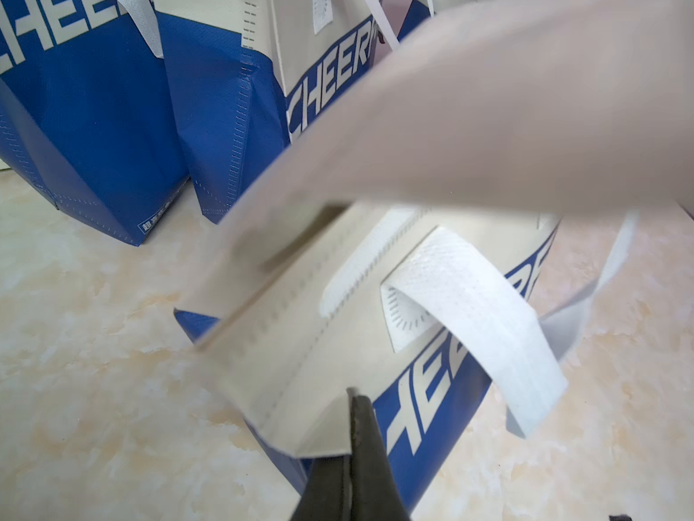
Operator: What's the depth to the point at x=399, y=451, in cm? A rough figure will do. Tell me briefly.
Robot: Estimated at 11 cm.
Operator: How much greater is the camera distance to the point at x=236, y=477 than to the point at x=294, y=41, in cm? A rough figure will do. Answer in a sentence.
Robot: That's about 8 cm.
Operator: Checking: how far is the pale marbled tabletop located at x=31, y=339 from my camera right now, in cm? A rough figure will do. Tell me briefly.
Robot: About 25 cm from the camera.
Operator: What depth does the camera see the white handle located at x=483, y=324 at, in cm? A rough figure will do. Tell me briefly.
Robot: Maybe 9 cm.
